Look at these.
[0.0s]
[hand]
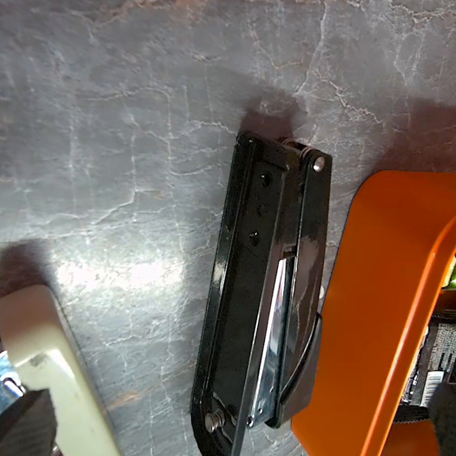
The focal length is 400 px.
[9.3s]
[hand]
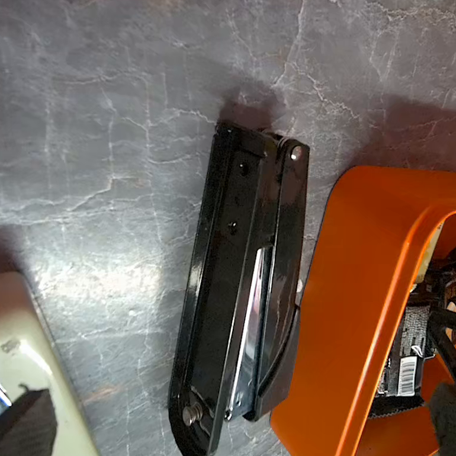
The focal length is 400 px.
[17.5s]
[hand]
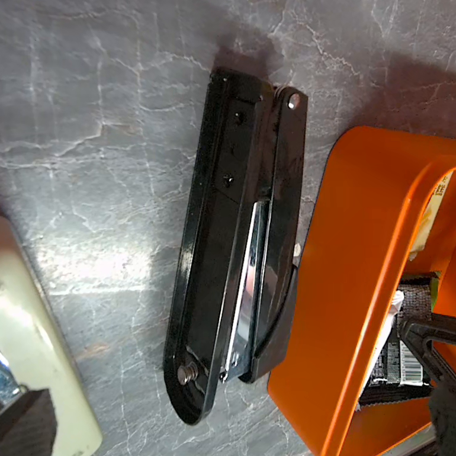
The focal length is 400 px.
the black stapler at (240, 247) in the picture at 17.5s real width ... 5cm.
